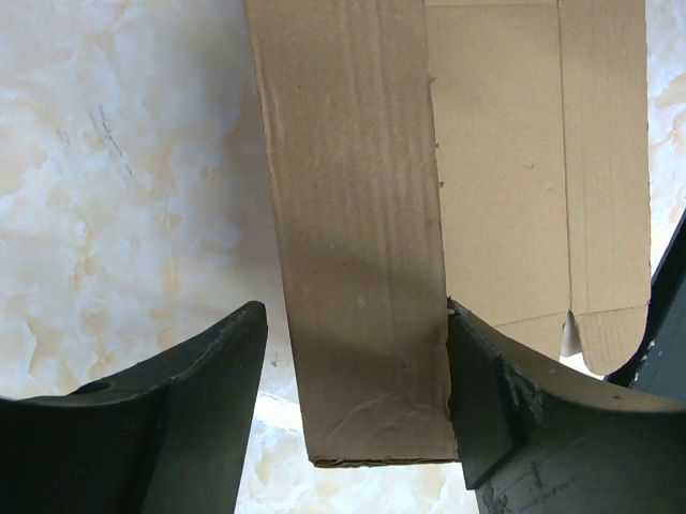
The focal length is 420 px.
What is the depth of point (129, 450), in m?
0.060
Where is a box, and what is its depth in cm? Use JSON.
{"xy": [534, 80], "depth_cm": 22.2}
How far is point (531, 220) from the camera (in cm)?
23.1
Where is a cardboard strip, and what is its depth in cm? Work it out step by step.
Pixel: (341, 63)
Edge pixels: (277, 236), (440, 222)
Size in the image = √((440 − 277)² + (236 − 222)²) = 164 px
True size ≈ 4.6 cm
Depth = focal length × true size ÷ size in the image = 420 × 4.6 ÷ 164 = 11.8 cm
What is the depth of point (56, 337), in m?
0.199
